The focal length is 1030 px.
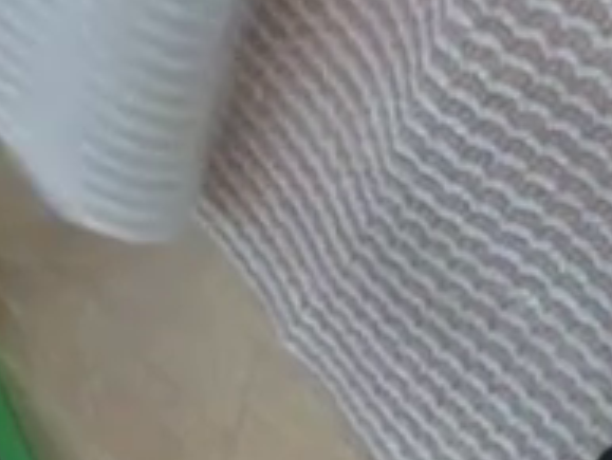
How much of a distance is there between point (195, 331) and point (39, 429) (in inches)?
2.17

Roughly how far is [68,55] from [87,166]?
1.5 centimetres

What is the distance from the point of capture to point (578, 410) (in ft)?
0.364

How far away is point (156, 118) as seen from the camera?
140 mm

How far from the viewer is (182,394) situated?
0.550ft

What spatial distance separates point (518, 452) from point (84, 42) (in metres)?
0.072

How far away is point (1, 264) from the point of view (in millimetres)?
200

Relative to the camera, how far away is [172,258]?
0.163 meters

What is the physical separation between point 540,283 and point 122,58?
0.059 meters

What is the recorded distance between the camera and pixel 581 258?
108mm

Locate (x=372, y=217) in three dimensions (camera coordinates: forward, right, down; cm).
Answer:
(13.0, 0.9, -0.1)

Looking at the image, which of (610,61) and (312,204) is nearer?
(610,61)

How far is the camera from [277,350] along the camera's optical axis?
0.488 ft

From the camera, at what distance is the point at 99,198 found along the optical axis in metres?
0.149

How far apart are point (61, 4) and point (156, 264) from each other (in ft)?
0.145

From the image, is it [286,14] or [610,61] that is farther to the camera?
[286,14]

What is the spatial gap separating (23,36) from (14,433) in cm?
9.1

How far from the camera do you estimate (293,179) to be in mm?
139

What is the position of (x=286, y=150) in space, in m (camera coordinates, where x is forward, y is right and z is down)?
(0.140, -0.002, -0.010)

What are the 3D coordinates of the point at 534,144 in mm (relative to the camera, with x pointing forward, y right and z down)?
(110, 25, -9)
